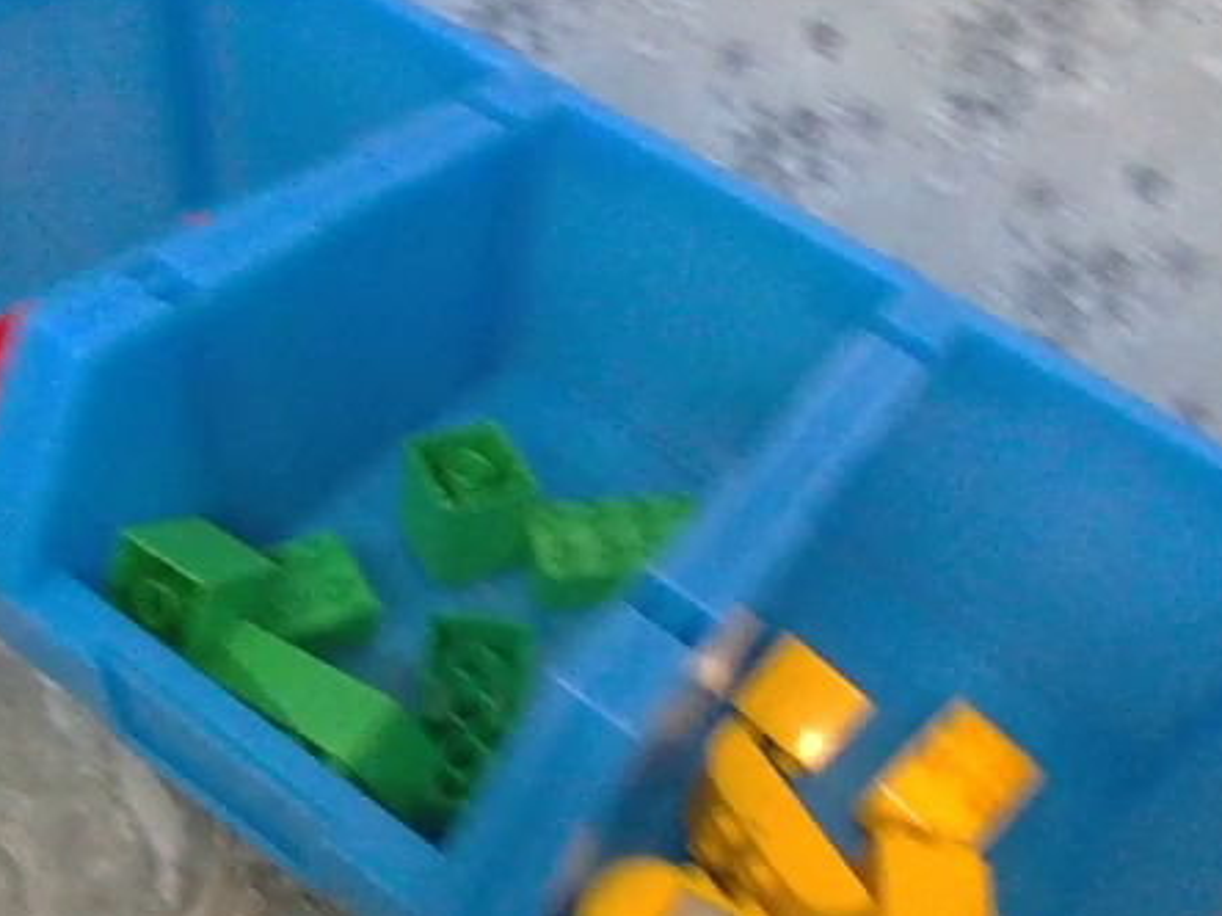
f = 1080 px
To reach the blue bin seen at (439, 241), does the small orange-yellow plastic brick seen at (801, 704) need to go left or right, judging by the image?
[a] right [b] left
[b]
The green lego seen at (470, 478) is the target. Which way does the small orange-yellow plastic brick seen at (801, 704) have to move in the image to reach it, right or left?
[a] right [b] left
[b]
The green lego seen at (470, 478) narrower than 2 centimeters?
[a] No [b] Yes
[a]
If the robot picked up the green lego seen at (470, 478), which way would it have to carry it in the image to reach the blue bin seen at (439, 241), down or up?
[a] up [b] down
[a]
